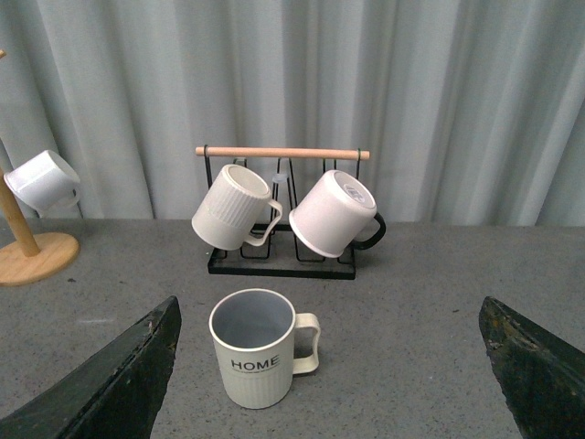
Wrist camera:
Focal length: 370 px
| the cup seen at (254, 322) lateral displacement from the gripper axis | Left: 5 cm |
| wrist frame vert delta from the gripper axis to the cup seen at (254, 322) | Down: 23 cm |
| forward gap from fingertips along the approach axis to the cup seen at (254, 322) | 22 cm |
